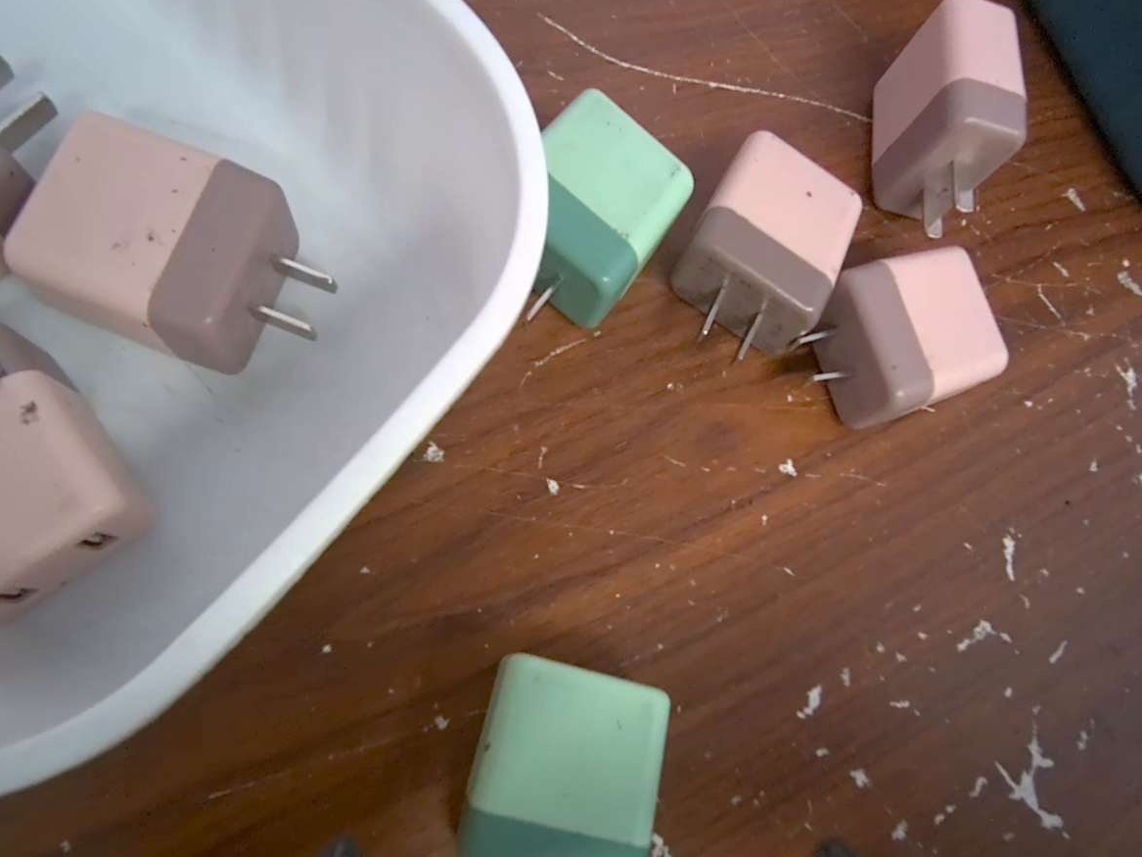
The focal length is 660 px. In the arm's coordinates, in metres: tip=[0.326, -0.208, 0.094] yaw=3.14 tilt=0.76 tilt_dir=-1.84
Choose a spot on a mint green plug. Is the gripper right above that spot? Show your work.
Mint green plug: pixel (569, 762)
Where the gripper would land: (524, 791)
Offset right in the picture ~ 0.010 m
Offset up in the picture ~ 0.005 m
Picture right, in the arm's axes = (cos(yaw), sin(yaw)) = (cos(3.14), sin(3.14)) = (-1.000, 0.002)
Picture up, in the arm's axes = (-sin(yaw), cos(yaw)) = (-0.002, -1.000)
Move = offset right * picture right + offset up * picture up = 0.010 * (-1.000, 0.002) + 0.005 * (-0.002, -1.000) = (-0.010, -0.005) m
Target = tip + move = (0.326, -0.208) + (-0.010, -0.005) = (0.316, -0.213) m
Distance to move = sqrt((-0.010)**2 + (-0.005)**2) = 0.011 m
Lined up (within 0.02 m)? 0.011 < 0.02, so yes
